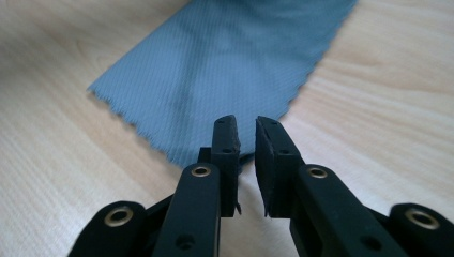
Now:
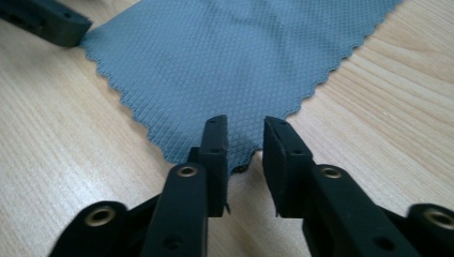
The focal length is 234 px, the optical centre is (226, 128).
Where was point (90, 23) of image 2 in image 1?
moved
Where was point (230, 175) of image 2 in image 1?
hidden
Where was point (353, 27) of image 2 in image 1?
[310, 52]
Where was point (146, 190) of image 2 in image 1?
hidden
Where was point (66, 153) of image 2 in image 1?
[61, 196]
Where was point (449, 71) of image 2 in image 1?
[398, 79]
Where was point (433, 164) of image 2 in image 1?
[394, 163]
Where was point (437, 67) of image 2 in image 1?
[387, 77]
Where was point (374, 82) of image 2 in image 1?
[333, 98]
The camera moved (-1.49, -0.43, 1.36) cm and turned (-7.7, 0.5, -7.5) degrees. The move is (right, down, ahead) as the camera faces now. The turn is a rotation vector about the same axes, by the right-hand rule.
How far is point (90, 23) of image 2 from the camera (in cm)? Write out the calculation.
Same point in image 1: it moved, so can't triangulate
Depth by eye ≈ 12.6 cm
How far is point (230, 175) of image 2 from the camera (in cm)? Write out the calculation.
Same point in image 1: hidden, so can't triangulate
Depth by eye ≈ 10.9 cm
